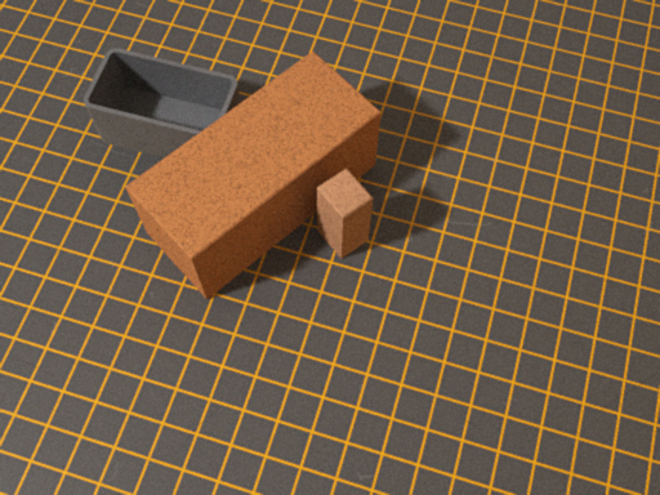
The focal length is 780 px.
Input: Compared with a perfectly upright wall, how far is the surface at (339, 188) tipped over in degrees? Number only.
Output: 90
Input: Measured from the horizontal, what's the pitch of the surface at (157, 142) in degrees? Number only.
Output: 90
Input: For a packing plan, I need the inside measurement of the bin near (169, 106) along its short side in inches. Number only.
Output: 1.4
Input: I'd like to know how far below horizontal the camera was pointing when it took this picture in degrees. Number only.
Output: 65
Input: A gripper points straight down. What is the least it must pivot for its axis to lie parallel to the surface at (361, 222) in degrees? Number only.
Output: 0
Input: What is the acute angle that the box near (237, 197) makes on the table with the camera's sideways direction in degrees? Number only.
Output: 42
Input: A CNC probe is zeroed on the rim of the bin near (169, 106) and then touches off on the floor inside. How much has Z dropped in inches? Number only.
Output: 1.3
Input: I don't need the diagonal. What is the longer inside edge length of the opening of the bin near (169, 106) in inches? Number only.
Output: 2.8
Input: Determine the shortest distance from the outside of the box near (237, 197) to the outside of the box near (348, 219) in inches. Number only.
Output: 0.4
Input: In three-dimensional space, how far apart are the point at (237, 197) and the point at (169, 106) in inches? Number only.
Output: 4.5
